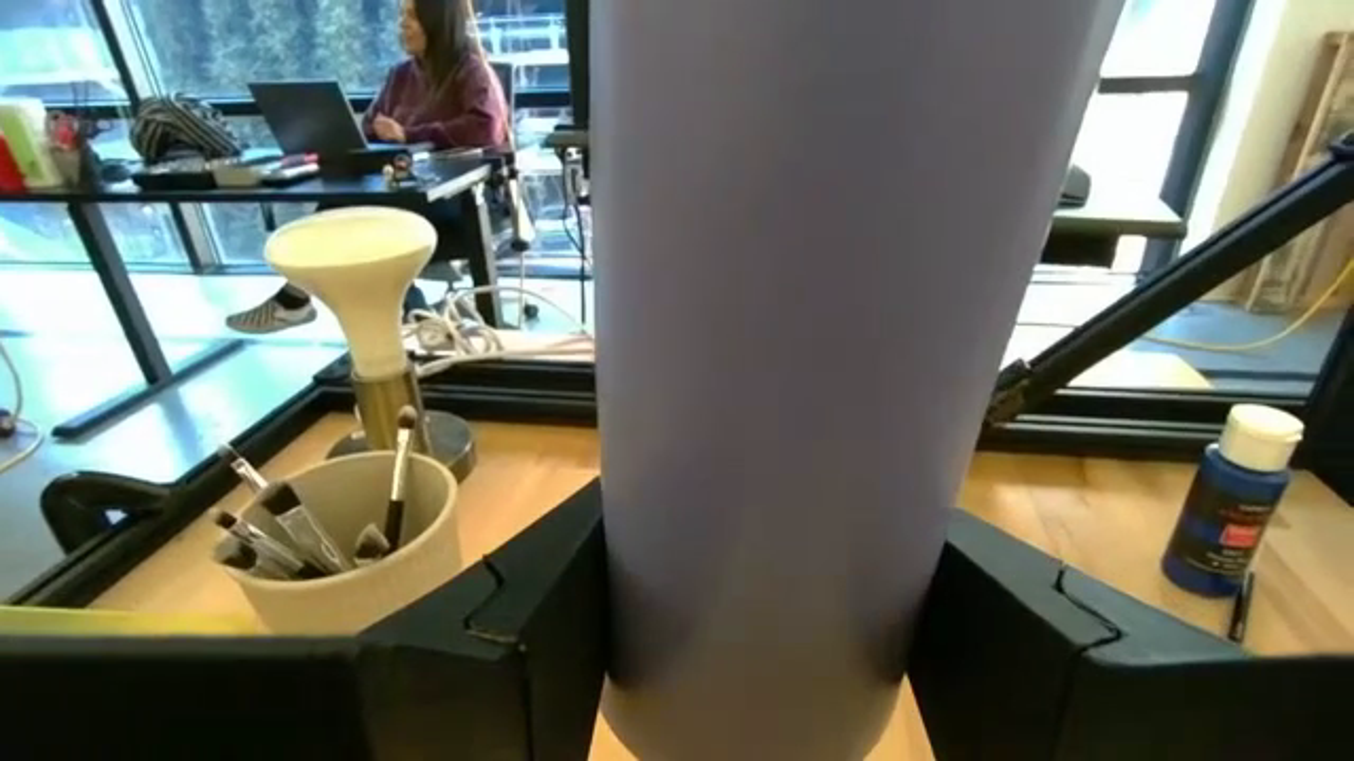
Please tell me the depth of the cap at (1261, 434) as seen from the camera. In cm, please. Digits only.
30.9
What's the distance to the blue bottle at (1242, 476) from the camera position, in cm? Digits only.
32.0
